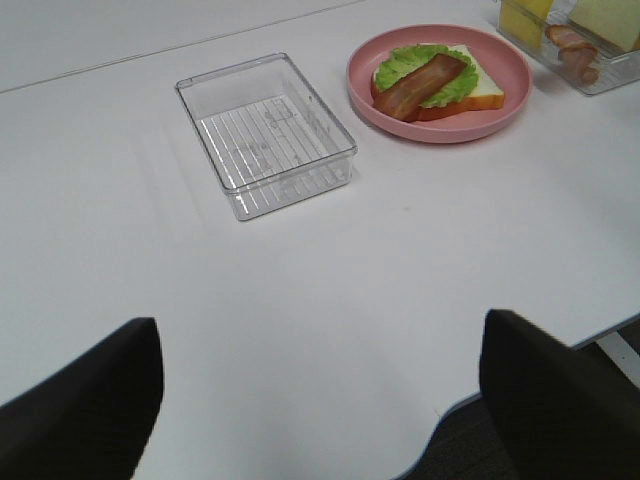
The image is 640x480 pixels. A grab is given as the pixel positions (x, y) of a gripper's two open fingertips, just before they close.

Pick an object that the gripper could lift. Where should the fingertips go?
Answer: [[298, 131], [352, 128]]

